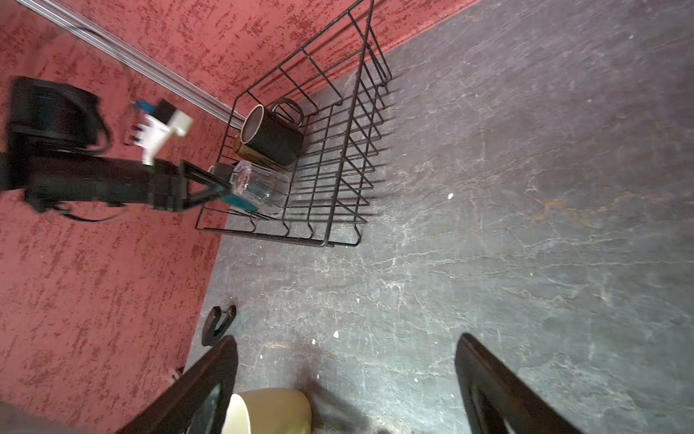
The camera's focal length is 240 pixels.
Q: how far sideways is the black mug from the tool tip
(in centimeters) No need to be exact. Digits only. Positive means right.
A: -14
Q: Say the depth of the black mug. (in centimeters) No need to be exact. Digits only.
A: 47
